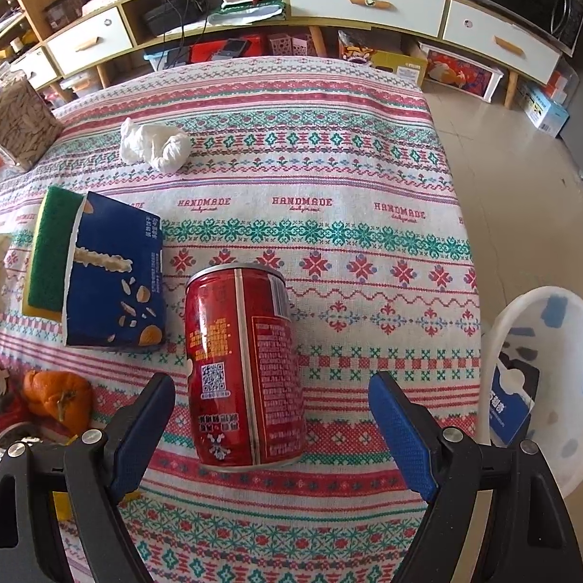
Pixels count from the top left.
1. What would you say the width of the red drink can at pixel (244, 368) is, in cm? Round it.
Looks like 4 cm.
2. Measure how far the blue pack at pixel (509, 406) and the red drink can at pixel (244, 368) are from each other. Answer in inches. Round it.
It's about 11 in.
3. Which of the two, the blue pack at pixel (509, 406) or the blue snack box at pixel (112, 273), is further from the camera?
The blue pack, I'd say.
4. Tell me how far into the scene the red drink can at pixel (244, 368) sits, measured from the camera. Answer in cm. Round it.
The depth is 11 cm.
